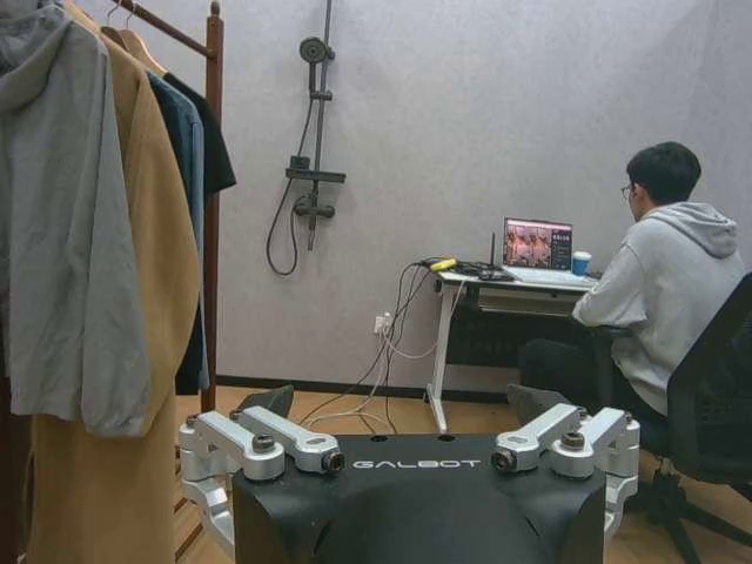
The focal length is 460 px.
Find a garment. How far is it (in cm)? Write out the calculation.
Pixel: (677, 267)
Endpoints: (618, 365), (706, 204)
Apparent size = √((706 − 618)² + (365 − 204)²) = 183 px
Physical size ≈ 52.9 cm
Depth = focal length × physical size ÷ apparent size = 460 × 52.9 ÷ 183 = 133.0 cm
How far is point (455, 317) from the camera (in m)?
2.167
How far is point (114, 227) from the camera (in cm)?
67.0
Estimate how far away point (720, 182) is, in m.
2.020
